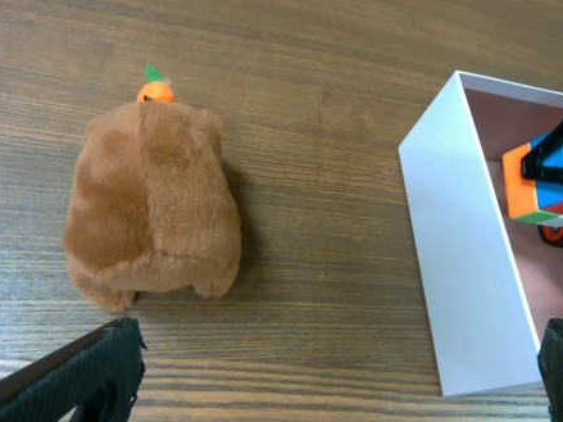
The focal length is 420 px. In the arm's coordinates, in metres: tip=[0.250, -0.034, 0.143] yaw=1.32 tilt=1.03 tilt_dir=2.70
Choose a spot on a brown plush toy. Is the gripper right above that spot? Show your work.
Brown plush toy: at (153, 225)
Spot straight below the gripper: (249, 397)
Gap right in the picture ≈ -0.058 m
Gap up in the picture ≈ 0.058 m
Picture right, in the arm's axes = (cos(yaw), sin(yaw)) = (cos(1.32), sin(1.32)) = (0.248, 0.969)
Picture up, in the arm's axes = (-sin(yaw), cos(yaw)) = (-0.969, 0.248)
Move = gap right × picture right + gap up × picture up = -0.058 × (0.248, 0.969) + 0.058 × (-0.969, 0.248) = (-0.071, -0.042) m
New position = tip + move = (0.250, -0.034) + (-0.071, -0.042) = (0.179, -0.076) m
Length of the move = √((-0.071)² + (-0.042)²) = 0.082 m
Lined up (within 0.02 m)? 0.082 ≥ 0.02, so no
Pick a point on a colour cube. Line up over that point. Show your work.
Colour cube: at (552, 204)
Spot straight below the gripper: (249, 397)
Gap right in the picture ≈ 0.167 m
Gap up in the picture ≈ 0.111 m
Picture right, in the arm's axes = (cos(yaw), sin(yaw)) = (cos(1.32), sin(1.32)) = (0.248, 0.969)
Picture up, in the arm's axes = (-sin(yaw), cos(yaw)) = (-0.969, 0.248)
Move = gap right × picture right + gap up × picture up = 0.167 × (0.248, 0.969) + 0.111 × (-0.969, 0.248) = (-0.066, 0.189) m
New position = tip + move = (0.250, -0.034) + (-0.066, 0.189) = (0.184, 0.155) m
Length of the move = √((-0.066)² + 0.189²) = 0.200 m
Lined up before moving (within 0.02 m)? 0.200 ≥ 0.02, so no
